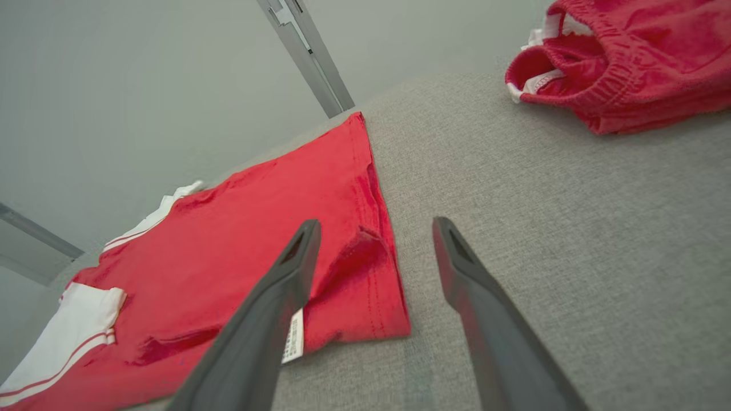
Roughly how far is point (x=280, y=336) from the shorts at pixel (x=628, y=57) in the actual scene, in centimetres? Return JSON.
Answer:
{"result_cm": 21.8}
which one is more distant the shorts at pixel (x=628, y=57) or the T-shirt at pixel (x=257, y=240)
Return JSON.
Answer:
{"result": "T-shirt"}
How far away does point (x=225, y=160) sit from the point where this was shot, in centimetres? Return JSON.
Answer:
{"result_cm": 74.7}
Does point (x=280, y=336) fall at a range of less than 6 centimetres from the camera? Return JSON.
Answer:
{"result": false}
